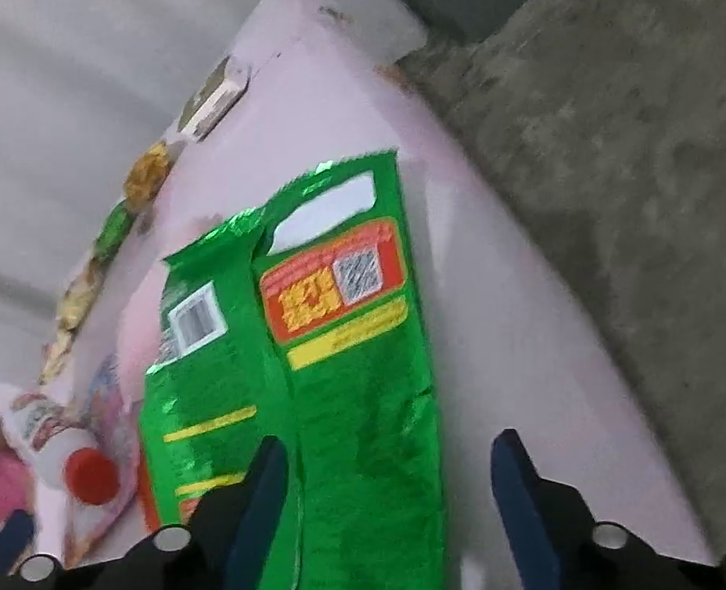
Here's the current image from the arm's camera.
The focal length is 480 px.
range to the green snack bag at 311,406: 6.6 in
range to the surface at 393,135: 9.9 in
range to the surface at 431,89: 39.4 in
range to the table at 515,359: 6.1 in
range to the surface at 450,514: 5.4 in
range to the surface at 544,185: 28.3 in
